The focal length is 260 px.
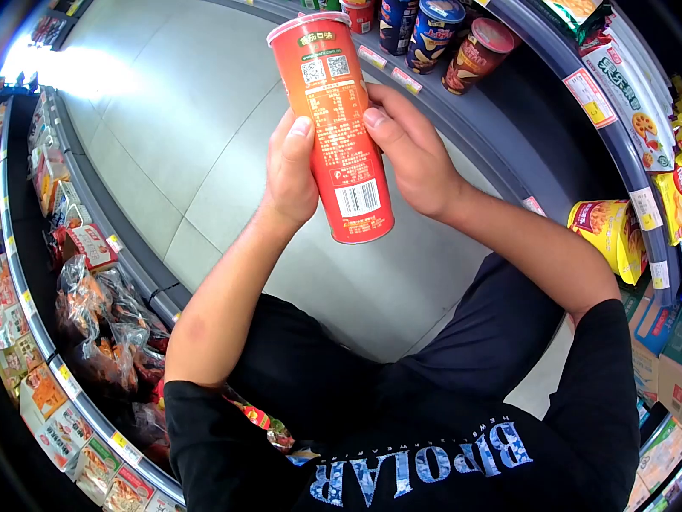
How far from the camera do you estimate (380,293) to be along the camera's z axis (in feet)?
2.324

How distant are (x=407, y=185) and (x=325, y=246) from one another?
504 millimetres

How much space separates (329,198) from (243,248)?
0.100m

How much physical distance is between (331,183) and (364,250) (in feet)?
1.581

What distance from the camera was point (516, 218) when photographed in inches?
8.23

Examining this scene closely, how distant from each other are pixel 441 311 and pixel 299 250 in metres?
0.432

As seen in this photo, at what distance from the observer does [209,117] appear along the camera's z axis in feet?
2.138

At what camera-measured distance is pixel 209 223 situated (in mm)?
701

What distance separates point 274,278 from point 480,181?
0.626 m

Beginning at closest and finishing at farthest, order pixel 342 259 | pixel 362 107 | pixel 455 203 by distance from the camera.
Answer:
pixel 362 107 < pixel 455 203 < pixel 342 259

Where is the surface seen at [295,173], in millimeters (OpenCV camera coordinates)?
(-36, -65, 197)

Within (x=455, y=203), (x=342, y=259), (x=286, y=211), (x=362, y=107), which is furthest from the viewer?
(x=342, y=259)

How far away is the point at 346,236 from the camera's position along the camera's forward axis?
24.7 centimetres

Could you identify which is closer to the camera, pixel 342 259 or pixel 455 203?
pixel 455 203

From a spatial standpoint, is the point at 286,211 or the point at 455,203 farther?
the point at 286,211

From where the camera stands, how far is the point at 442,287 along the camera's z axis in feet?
2.249

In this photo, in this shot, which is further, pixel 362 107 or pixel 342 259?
pixel 342 259

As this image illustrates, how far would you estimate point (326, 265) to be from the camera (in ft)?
2.298

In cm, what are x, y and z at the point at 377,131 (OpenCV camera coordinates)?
(2.7, -9.7, 18.6)

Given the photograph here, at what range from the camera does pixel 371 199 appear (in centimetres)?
22.5

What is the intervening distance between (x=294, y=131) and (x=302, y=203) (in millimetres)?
65

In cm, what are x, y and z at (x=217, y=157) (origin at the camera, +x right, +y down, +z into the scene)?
(-36.3, -28.9, 66.9)

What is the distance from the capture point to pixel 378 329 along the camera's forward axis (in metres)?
0.722
